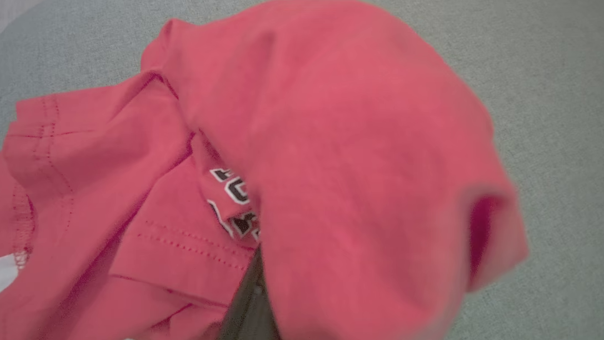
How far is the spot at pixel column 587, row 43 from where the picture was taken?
I'd estimate 39.1 centimetres.
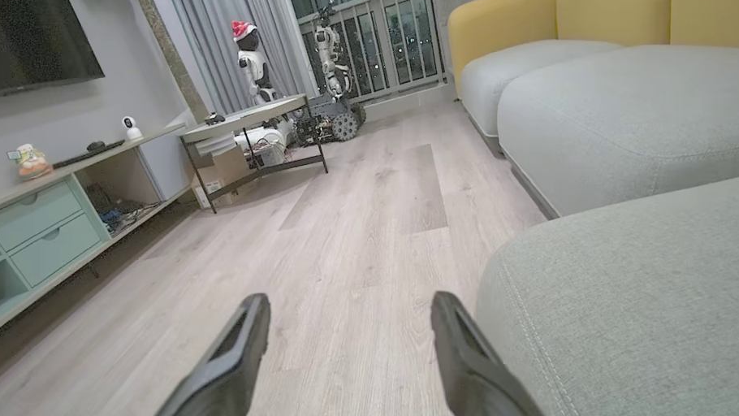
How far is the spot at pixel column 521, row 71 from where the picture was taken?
I'd estimate 166.6 centimetres.
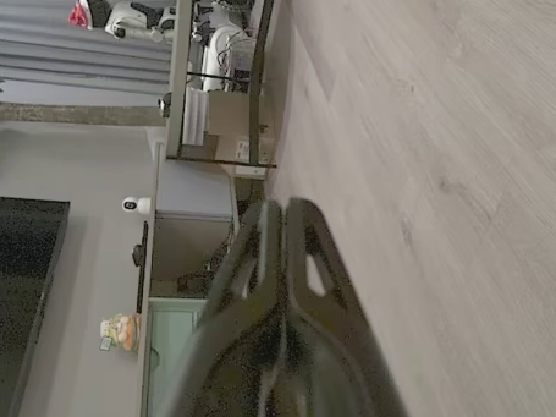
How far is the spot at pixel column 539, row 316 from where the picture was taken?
I'd estimate 81.7 centimetres.
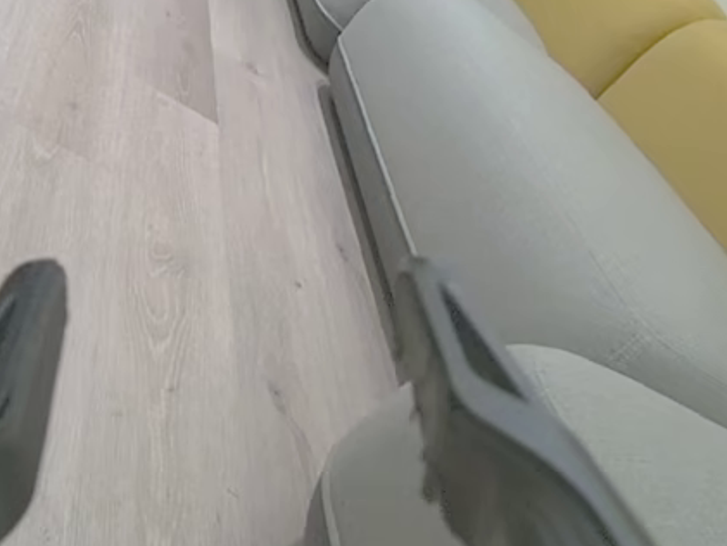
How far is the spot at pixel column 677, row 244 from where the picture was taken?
I'd estimate 128.9 centimetres.
